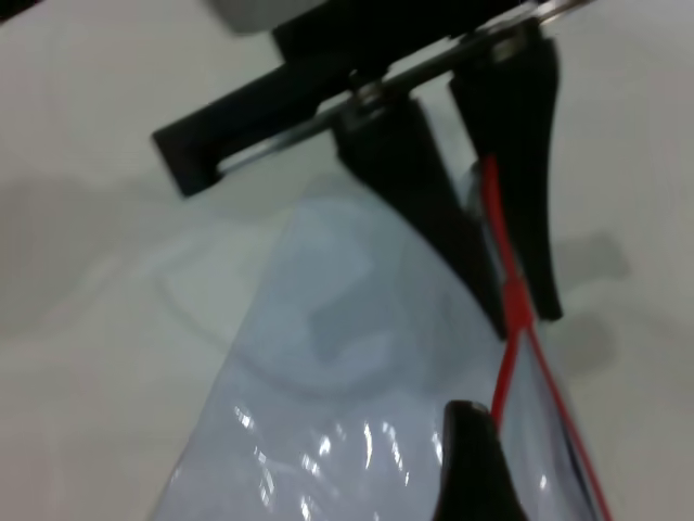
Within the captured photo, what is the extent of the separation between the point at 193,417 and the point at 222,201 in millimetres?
128

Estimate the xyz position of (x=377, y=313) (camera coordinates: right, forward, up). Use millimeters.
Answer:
(19, 333, -24)

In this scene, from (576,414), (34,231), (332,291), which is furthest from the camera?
(34,231)

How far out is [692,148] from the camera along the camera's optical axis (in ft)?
1.112

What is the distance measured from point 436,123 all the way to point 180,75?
0.592 ft

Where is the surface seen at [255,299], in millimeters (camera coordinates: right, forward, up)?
(-46, 353, -18)

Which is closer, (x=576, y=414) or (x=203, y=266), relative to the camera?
(x=576, y=414)

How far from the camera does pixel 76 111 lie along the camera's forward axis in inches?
17.73

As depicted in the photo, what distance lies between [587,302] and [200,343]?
0.638ft

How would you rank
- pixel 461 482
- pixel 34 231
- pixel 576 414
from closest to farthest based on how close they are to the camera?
pixel 461 482 → pixel 576 414 → pixel 34 231

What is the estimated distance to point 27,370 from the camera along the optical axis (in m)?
0.364

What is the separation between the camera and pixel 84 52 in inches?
18.75

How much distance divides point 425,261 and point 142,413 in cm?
16.4

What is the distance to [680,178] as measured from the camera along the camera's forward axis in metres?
0.332

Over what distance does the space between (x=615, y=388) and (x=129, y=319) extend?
0.815ft

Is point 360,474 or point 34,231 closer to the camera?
point 360,474

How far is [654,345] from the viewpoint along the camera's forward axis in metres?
0.297

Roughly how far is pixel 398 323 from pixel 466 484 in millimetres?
233

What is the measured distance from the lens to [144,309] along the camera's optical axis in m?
0.365

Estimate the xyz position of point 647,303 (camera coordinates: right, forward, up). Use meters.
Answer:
(0.141, 0.306, -0.017)

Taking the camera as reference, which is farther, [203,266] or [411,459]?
[203,266]

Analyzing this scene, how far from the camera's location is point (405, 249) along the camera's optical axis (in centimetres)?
34.5

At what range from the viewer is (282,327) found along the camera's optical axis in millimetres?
341
